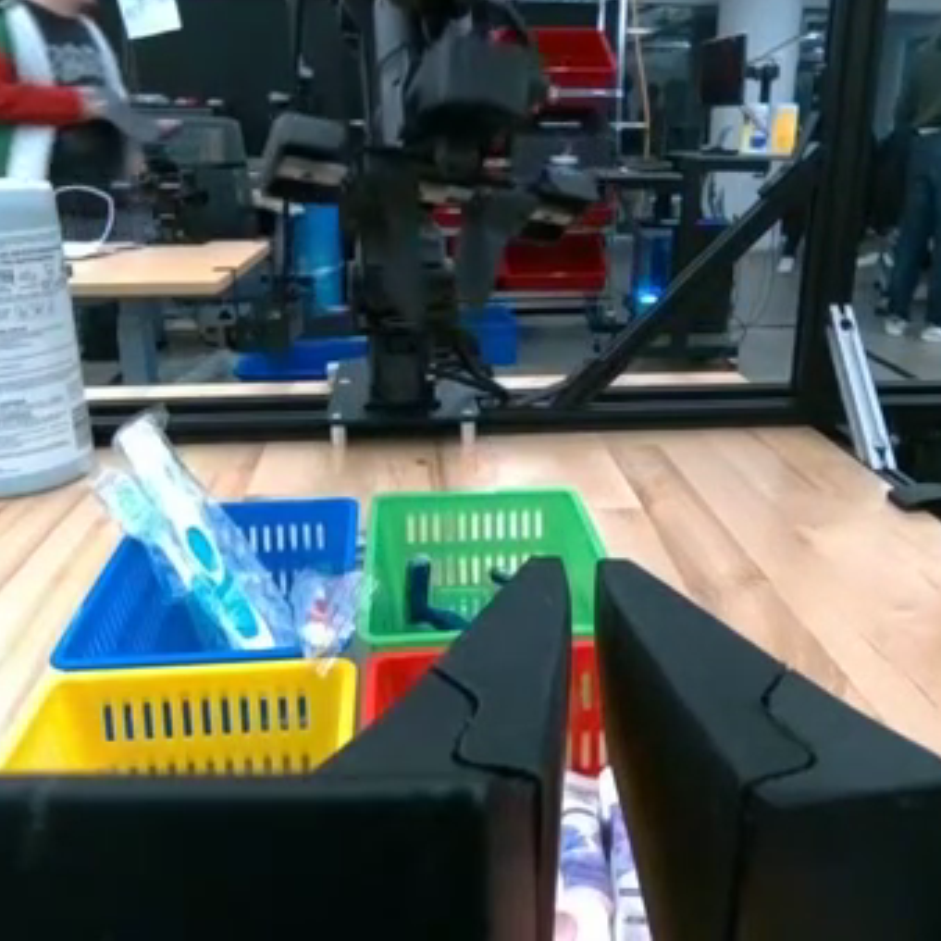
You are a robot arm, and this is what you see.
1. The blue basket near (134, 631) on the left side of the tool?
Yes.
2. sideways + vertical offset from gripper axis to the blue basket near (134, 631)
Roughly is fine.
Shift 7 in left and 6 in down.
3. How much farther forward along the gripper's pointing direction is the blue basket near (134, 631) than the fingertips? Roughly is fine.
9 in in the pointing direction.
